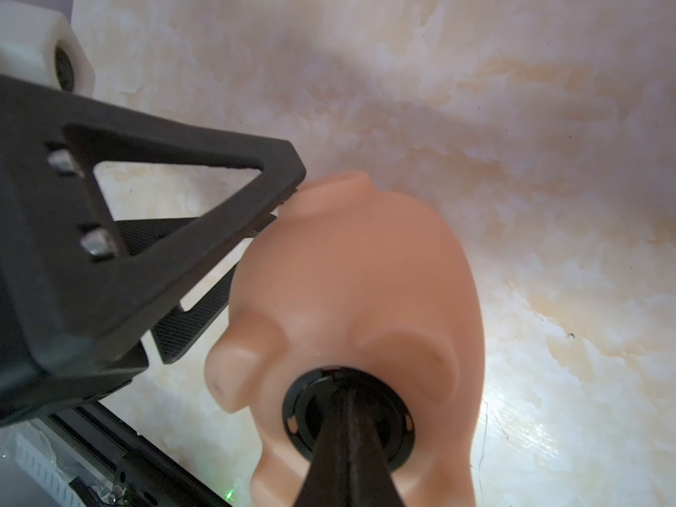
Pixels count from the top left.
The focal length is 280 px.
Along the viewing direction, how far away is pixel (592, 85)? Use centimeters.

13.3 centimeters

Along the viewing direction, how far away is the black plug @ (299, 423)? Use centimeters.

9.0 centimeters

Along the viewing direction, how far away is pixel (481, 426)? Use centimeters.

16.6 centimeters

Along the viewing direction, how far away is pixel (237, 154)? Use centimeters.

9.5 centimeters

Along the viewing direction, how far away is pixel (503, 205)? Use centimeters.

15.1 centimeters

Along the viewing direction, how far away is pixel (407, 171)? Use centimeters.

16.6 centimeters

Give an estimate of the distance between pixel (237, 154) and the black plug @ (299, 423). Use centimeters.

8.3 centimeters

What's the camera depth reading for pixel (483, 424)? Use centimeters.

16.6 centimeters

